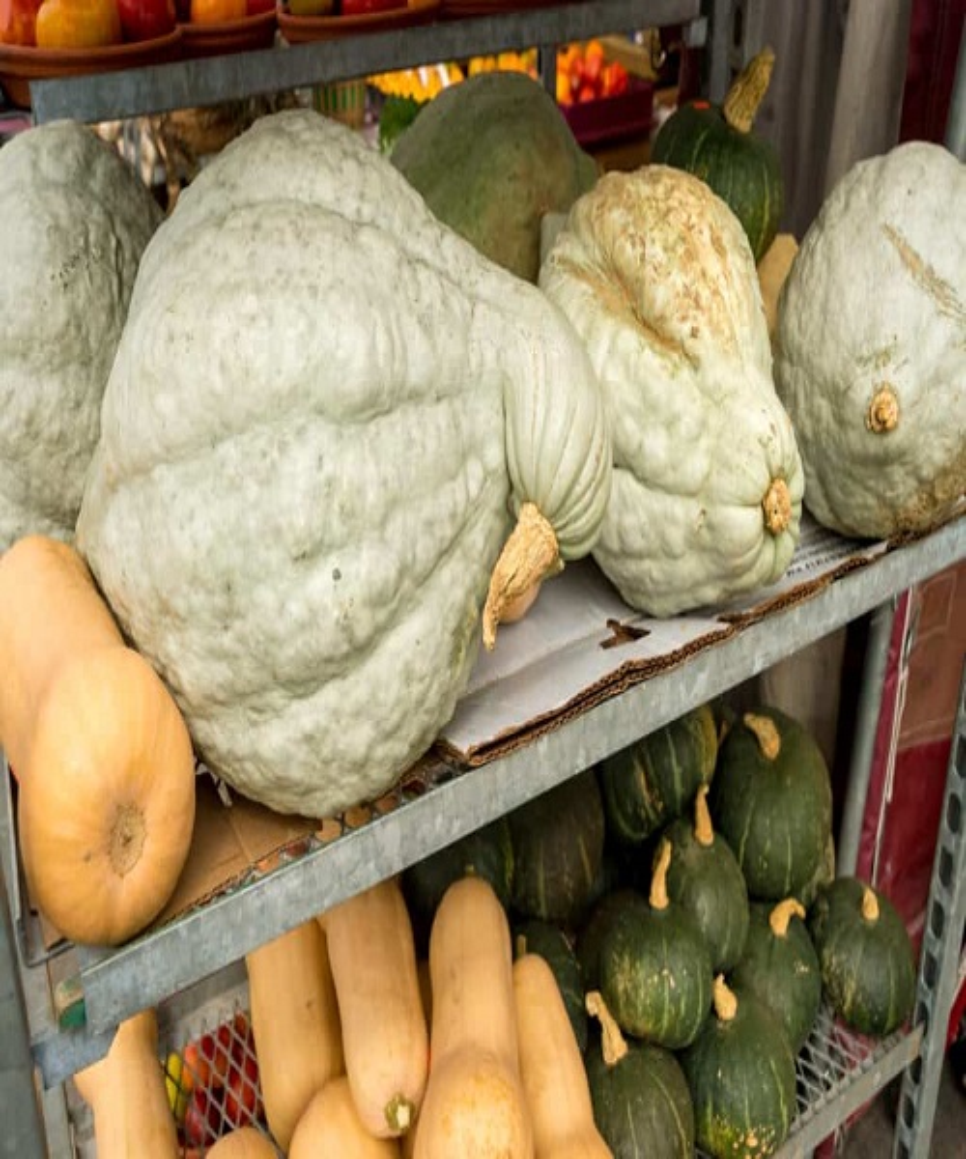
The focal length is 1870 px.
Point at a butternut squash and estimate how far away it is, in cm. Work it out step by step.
Pixel: (379, 1007)
Edge pixels: (368, 889), (393, 1134)
Span in the image = √((393 − 368)² + (1134 − 889)²) = 246 px
Physical span ≈ 15.5 cm
Depth = focal length × physical span / span in the image = 1870 × 15.5 / 246 = 117.8 cm
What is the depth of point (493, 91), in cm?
117.1
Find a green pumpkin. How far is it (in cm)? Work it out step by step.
Pixel: (731, 153)
Edge pixels: (715, 105), (764, 255)
Span in the image = √((764 − 715)² + (255 − 105)²) = 158 px
Physical span ≈ 10.5 cm
Depth = focal length × physical span / span in the image = 1870 × 10.5 / 158 = 124.3 cm
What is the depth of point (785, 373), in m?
1.15
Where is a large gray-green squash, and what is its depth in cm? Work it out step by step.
Pixel: (327, 464)
Edge pixels: (310, 812), (344, 128)
Span in the image = √((344 − 310)² + (812 − 128)²) = 685 px
Physical span ≈ 33.3 cm
Depth = focal length × physical span / span in the image = 1870 × 33.3 / 685 = 90.9 cm
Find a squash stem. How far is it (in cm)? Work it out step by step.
Pixel: (520, 568)
Edge pixels: (483, 644), (543, 518)
Span in the image = √((543 − 483)² + (644 − 518)²) = 140 px
Physical span ≈ 7.1 cm
Depth = focal length × physical span / span in the image = 1870 × 7.1 / 140 = 94.8 cm
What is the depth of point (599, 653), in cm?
103.7
